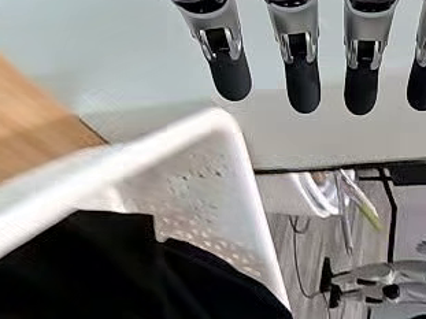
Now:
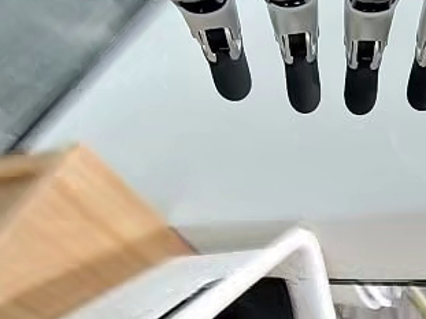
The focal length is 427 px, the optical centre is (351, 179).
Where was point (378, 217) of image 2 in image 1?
hidden
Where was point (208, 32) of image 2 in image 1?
on the gripper
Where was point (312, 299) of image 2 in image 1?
[236, 186]
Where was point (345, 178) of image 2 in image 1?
[264, 55]
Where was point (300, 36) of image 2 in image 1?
on the gripper
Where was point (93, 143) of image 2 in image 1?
out of view
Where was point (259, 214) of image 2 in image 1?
[171, 97]
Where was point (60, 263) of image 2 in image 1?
out of view
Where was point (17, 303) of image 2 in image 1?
out of view
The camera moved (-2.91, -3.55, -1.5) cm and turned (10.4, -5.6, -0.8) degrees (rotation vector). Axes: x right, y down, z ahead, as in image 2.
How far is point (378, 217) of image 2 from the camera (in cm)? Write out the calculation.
Same point in image 1: hidden, so can't triangulate
Depth: about 33.8 cm
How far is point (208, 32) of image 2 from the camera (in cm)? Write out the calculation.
Same point in image 1: it moves with the camera, so can't triangulate
Depth: about 13.5 cm
